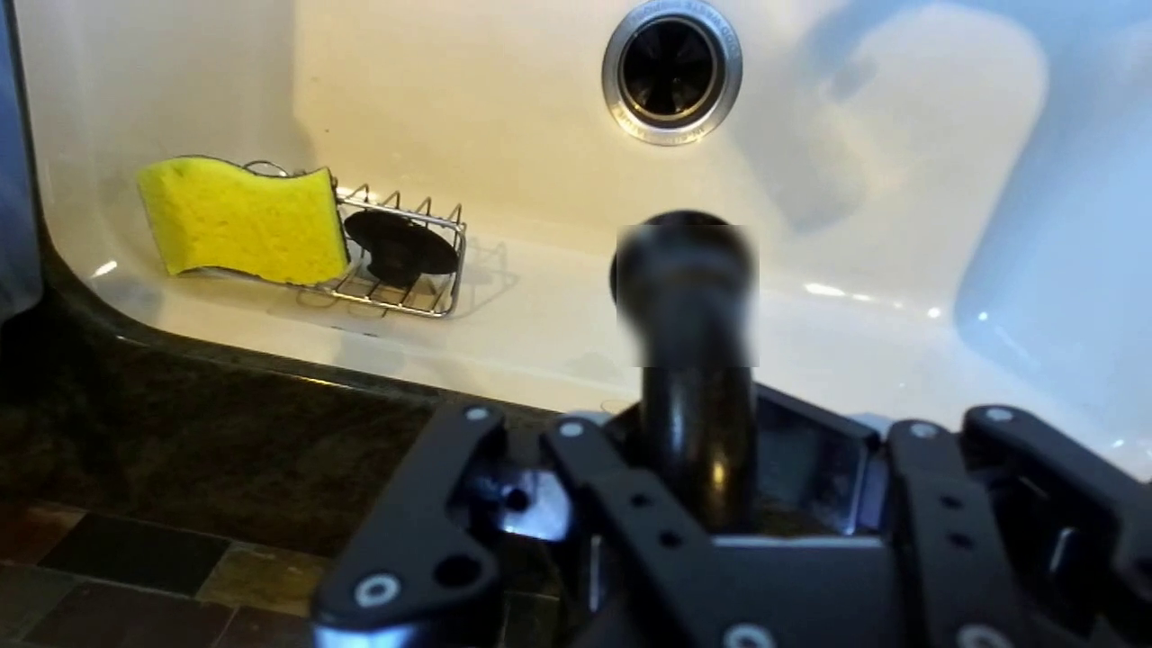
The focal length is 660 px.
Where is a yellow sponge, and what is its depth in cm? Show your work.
Position in the image: (246, 221)
Endpoints: (147, 212), (340, 227)
Span in the image = √((340 - 147)² + (227 - 212)²) = 194 px
Actual span ≈ 11.9 cm
Depth = focal length · actual span / span in the image = 660 · 11.9 / 194 = 40.5 cm
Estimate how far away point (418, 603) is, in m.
0.083
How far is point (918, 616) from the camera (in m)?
0.073
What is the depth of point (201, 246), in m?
0.427
